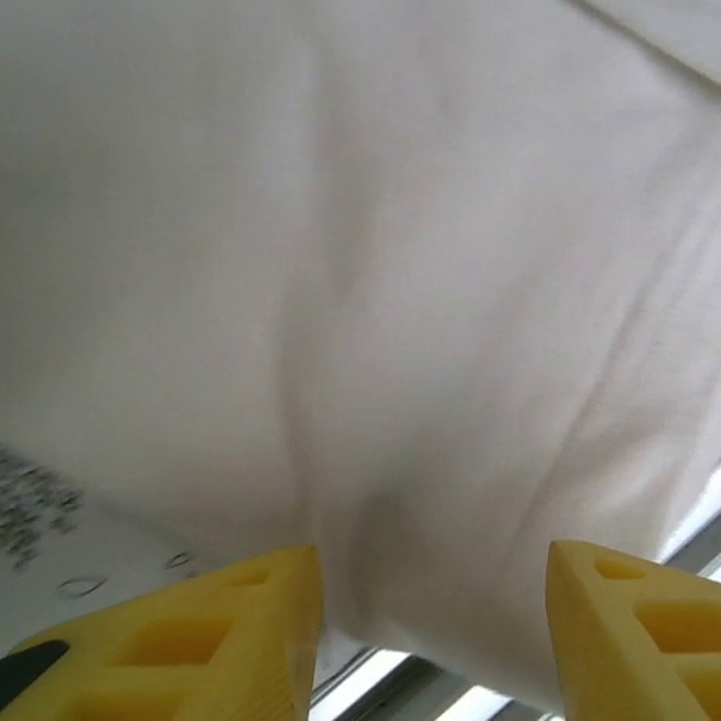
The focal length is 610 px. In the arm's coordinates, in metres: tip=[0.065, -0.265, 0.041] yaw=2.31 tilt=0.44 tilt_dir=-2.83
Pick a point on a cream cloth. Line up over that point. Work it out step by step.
Cream cloth: pixel (387, 284)
Spot straight below the gripper: (407, 513)
Gap right in the image ≈ -0.004 m
Gap up in the image ≈ 0.045 m
Image right, in the arm's axes = (cos(yaw), sin(yaw)) = (cos(2.31), sin(2.31)) = (-0.674, 0.739)
Image up, in the arm's axes = (-sin(yaw), cos(yaw)) = (-0.739, -0.674)
Move = gap right × image right + gap up × image up = -0.004 × (-0.674, 0.739) + 0.045 × (-0.739, -0.674) = (-0.031, -0.033) m
Goal = tip + move = (0.065, -0.265) + (-0.031, -0.033) = (0.034, -0.298) m
Distance to move = √((-0.031)² + (-0.033)²) = 0.045 m
Lined up to begin with (within 0.02 m)? 0.045 ≥ 0.02, so no
